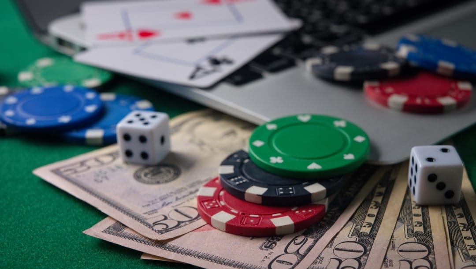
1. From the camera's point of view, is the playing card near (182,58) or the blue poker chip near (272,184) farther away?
The playing card.
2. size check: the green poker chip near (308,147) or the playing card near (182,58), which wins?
The playing card.
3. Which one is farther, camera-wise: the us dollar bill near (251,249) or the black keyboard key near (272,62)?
The black keyboard key.
